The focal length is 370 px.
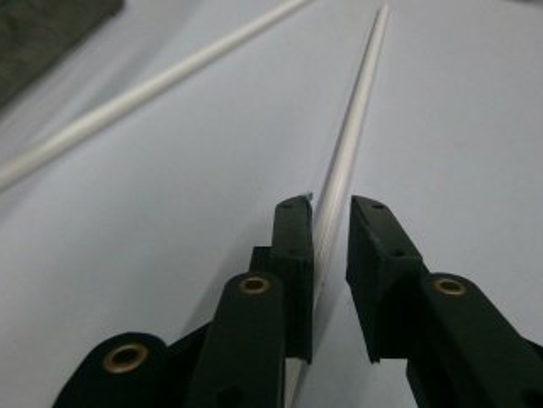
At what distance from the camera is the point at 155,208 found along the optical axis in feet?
0.438

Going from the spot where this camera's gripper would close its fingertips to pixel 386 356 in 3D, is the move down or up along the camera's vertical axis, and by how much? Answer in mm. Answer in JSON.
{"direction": "down", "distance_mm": 25}

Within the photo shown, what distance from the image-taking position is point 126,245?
0.127 meters

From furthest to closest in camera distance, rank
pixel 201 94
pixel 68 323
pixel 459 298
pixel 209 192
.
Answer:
pixel 201 94 > pixel 209 192 > pixel 68 323 > pixel 459 298

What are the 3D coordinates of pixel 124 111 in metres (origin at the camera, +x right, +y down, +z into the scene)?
(-0.059, -0.037, 0.152)

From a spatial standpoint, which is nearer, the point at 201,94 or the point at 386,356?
the point at 386,356

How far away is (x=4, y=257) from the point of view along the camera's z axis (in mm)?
125

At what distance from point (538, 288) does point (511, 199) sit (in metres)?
0.035

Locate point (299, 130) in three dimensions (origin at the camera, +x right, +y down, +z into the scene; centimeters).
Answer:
(1.2, -3.0, 15.0)

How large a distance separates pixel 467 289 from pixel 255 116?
0.109 m

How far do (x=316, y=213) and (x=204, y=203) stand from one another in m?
0.042

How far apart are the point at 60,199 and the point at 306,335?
10.5cm

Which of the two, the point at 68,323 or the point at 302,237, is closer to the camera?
the point at 302,237

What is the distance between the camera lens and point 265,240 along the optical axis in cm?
12.8

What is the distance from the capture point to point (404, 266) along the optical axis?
0.072m

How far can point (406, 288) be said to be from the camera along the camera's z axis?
0.073 meters

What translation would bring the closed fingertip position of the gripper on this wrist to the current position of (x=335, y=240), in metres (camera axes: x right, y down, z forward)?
(0.002, 0.004, 0.000)

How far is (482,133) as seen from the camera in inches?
5.92

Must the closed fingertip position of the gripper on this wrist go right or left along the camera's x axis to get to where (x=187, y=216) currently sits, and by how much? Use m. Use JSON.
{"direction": "left", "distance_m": 0.047}

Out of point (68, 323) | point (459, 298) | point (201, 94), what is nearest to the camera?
point (459, 298)

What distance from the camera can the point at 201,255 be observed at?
126 mm

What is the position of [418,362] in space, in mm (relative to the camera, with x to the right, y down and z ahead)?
(28, 31, 69)

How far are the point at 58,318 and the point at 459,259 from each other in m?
0.132

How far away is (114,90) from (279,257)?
12.1 cm

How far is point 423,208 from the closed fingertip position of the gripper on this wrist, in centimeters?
4.5

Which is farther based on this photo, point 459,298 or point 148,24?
point 148,24

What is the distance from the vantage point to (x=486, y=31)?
0.179 metres
